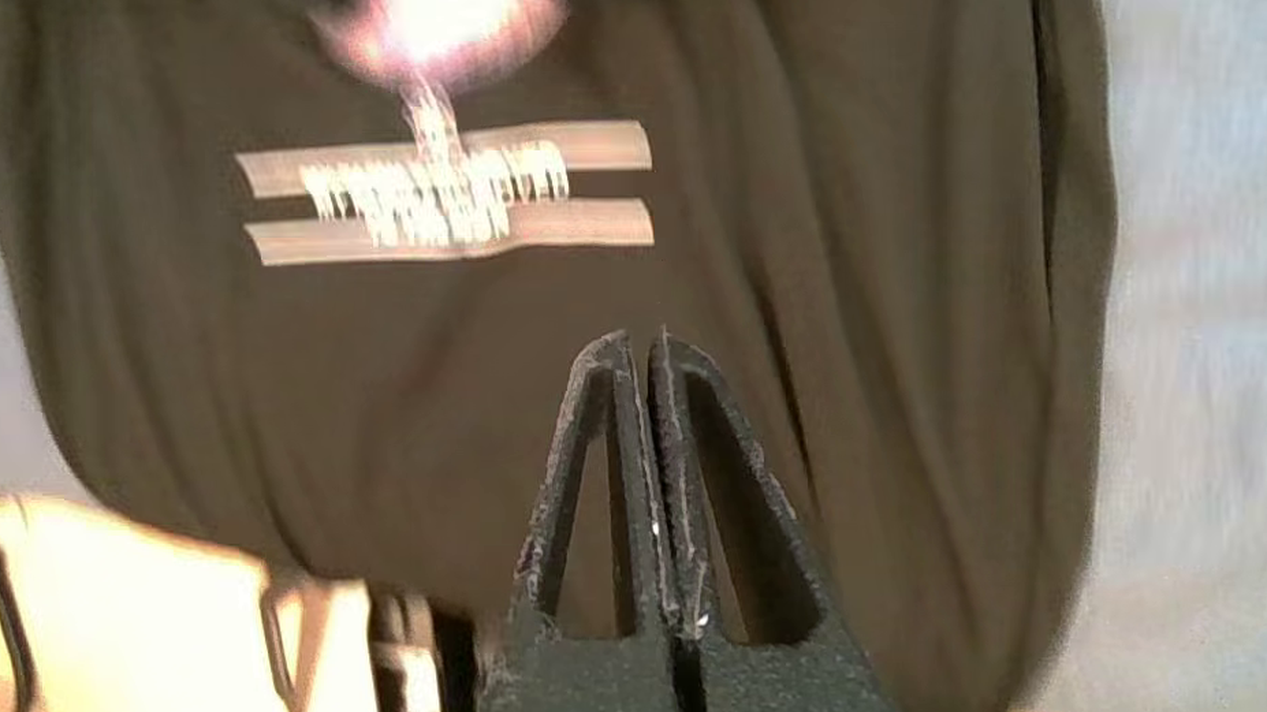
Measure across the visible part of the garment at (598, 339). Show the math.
True span: about 42.4 cm
Edges: (25, 337), (1101, 342)
Span in pixels = sqrt((1101 - 25)^2 + (342 - 337)^2) = 1076 px
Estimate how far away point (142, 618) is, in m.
1.276
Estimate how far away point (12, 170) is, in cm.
35.7
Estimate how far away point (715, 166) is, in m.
0.288
